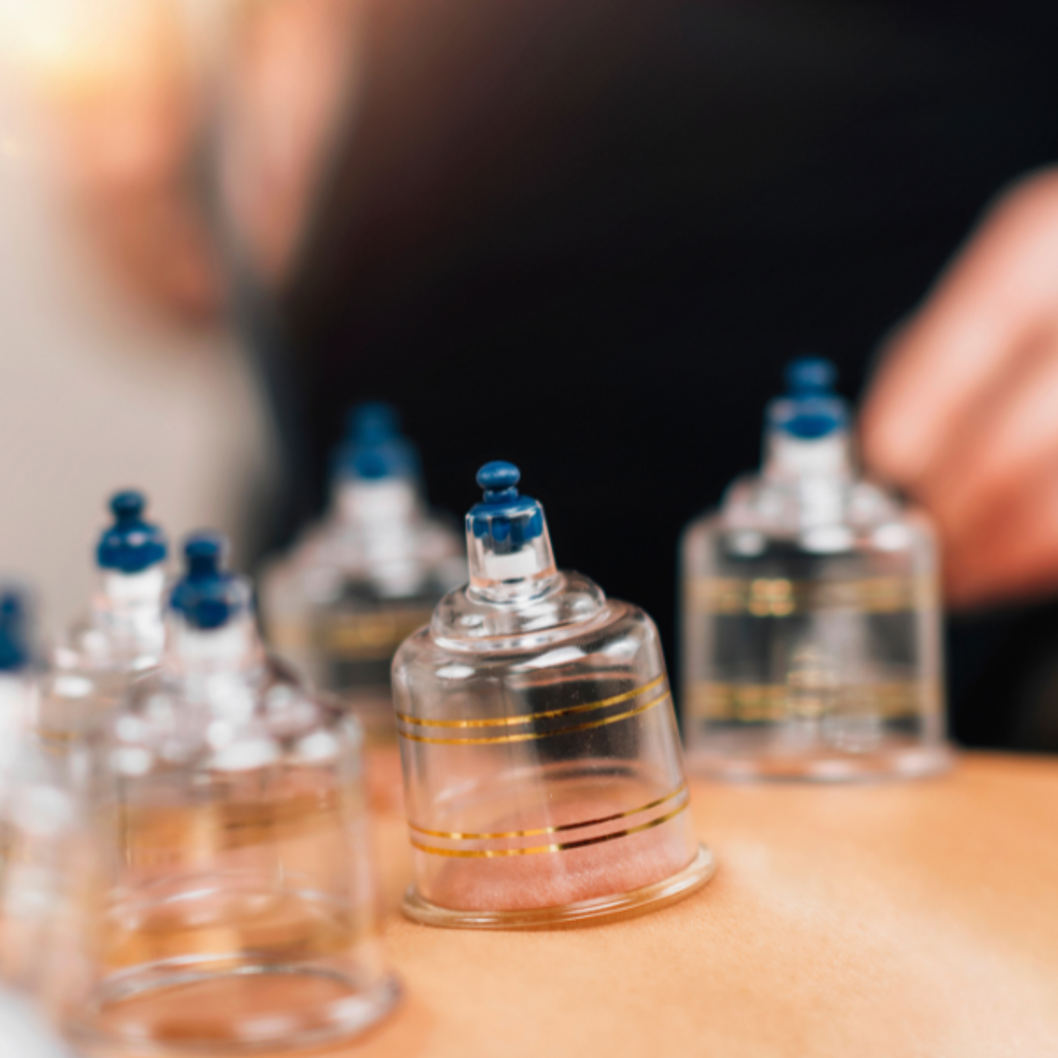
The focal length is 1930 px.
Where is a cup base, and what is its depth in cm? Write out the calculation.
Location: (575, 908)
Opposite edges: (413, 919), (713, 873)
Apparent size = sqrt((713 - 413)^2 + (919 - 873)^2) = 304 px
Real size ≈ 5.0 cm
Depth = focal length * real size / apparent size = 1930 * 5.0 / 304 = 31.7 cm
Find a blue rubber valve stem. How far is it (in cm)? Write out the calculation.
Location: (205, 584)
Opposite edges: (203, 533), (208, 630)
Apparent size = sqrt((208 - 203)^2 + (630 - 533)^2) = 97 px
Real size ≈ 1.5 cm
Depth = focal length * real size / apparent size = 1930 * 1.5 / 97 = 29.8 cm
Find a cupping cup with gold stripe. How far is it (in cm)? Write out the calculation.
Location: (538, 741)
Opposite edges: (496, 462), (566, 921)
Apparent size = sqrt((566 - 496)^2 + (921 - 462)^2) = 464 px
Real size ≈ 7.7 cm
Depth = focal length * real size / apparent size = 1930 * 7.7 / 464 = 32.0 cm
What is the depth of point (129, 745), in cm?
28.9
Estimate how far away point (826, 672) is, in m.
0.419
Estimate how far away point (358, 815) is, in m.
0.294
